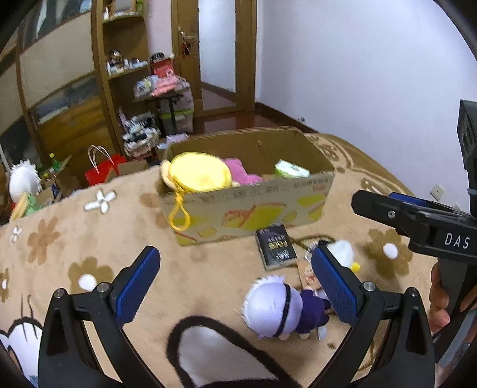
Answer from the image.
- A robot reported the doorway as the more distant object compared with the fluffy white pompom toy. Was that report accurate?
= yes
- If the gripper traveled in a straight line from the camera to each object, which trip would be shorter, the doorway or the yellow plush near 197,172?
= the yellow plush
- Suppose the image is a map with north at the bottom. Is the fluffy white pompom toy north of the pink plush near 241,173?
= yes
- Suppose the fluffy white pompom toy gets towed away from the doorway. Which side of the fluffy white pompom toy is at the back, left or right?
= left
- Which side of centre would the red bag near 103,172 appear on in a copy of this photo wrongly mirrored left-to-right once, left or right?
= right
